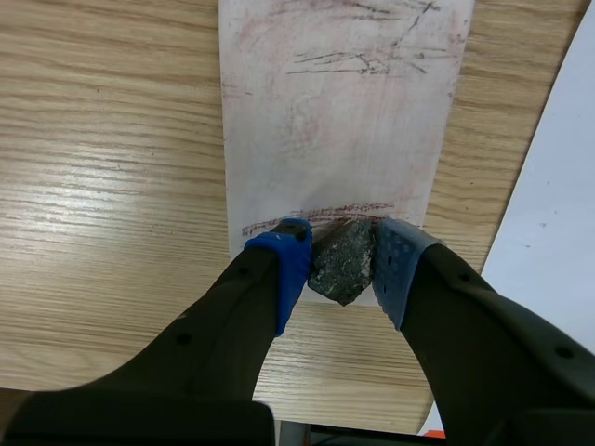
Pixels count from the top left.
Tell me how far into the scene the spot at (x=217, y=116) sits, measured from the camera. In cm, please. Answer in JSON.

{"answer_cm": 11.2}

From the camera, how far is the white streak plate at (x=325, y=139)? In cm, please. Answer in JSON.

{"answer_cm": 10.1}

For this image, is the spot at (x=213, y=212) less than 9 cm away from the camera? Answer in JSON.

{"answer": false}

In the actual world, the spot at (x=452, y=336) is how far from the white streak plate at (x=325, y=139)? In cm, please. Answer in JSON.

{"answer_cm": 6.1}

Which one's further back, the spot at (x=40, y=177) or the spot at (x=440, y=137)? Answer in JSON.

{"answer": "spot at (x=40, y=177)"}

